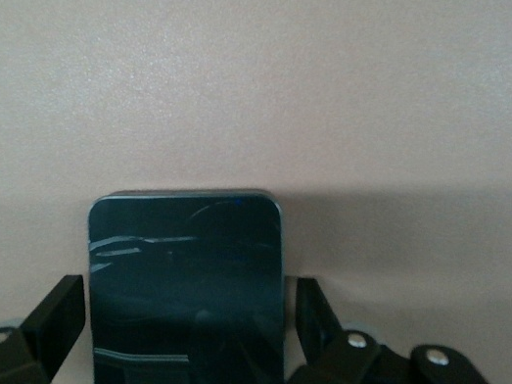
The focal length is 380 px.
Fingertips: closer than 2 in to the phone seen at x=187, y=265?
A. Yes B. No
A. Yes
